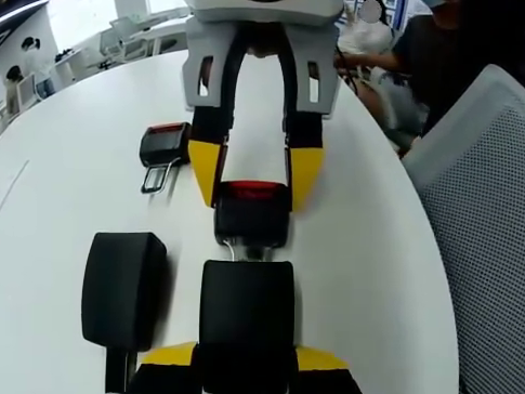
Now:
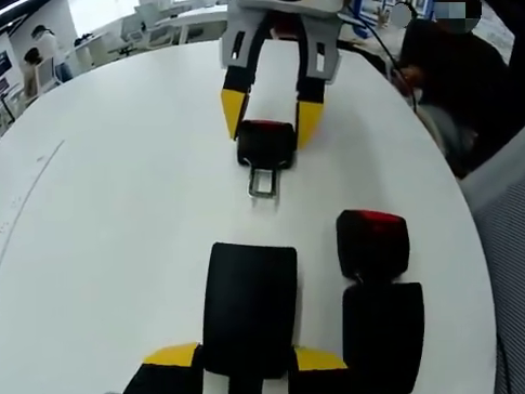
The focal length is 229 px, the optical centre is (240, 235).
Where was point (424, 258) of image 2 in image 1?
[331, 245]
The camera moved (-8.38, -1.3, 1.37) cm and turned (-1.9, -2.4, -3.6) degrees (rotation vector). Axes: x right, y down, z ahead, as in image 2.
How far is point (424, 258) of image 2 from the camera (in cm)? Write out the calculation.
Match in image 1: (331, 245)
Lens distortion: too large to triangulate
Depth by eye ≈ 15.1 cm
